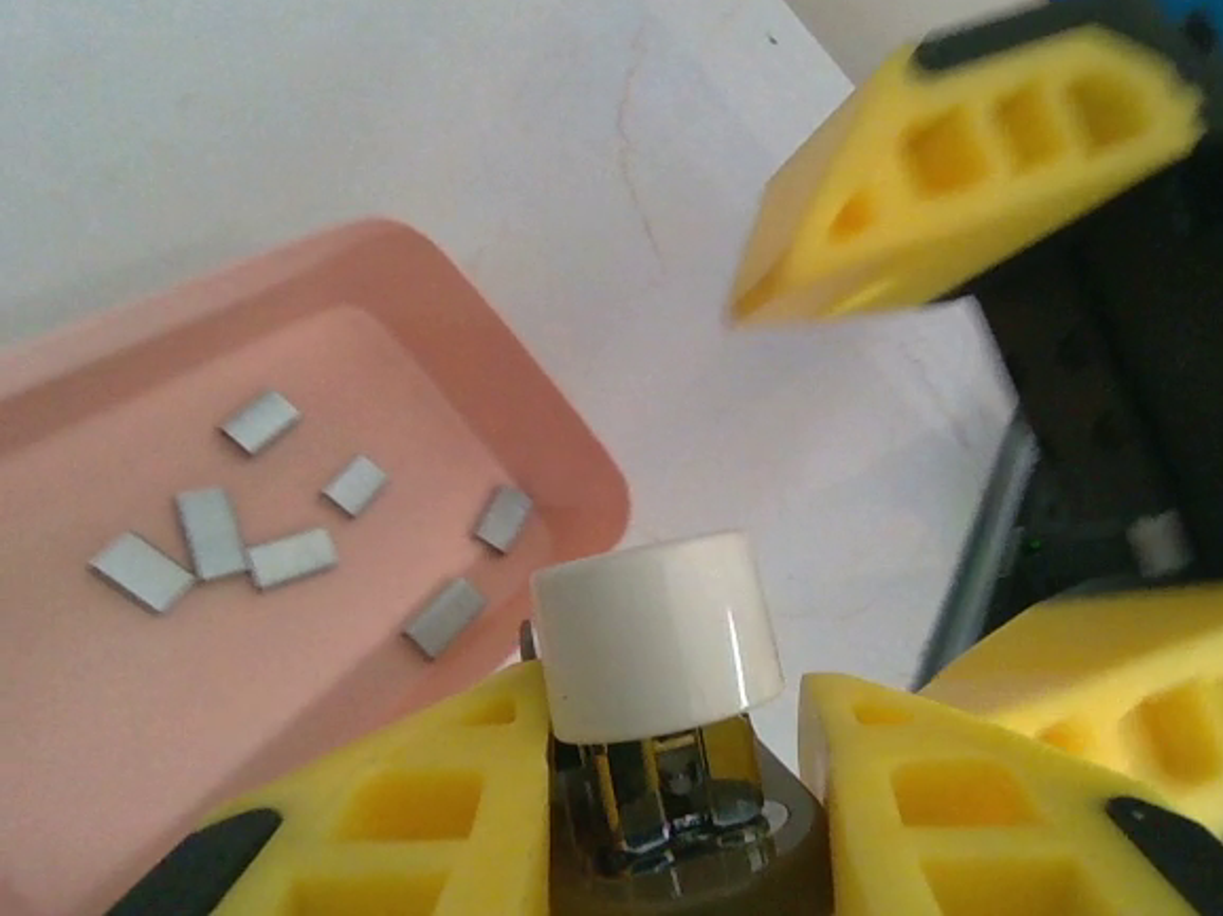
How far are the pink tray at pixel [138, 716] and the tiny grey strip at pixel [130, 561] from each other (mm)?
About 38 mm apart.

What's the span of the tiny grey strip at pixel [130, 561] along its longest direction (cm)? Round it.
Approximately 2 cm.

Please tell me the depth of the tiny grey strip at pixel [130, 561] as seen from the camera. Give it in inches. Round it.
The camera is 8 in from the tiny grey strip at pixel [130, 561].

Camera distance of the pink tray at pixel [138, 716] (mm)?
About 203 mm.

